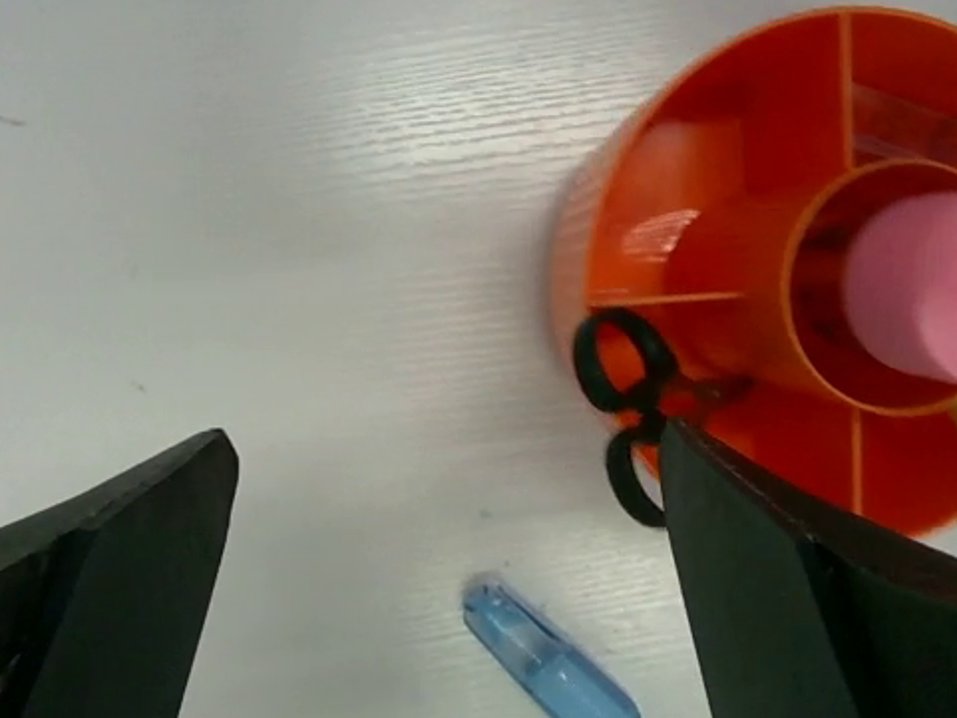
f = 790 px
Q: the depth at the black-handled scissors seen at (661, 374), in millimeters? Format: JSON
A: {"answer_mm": 209}
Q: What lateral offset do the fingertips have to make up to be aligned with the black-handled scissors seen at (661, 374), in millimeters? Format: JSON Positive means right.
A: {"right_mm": 55}
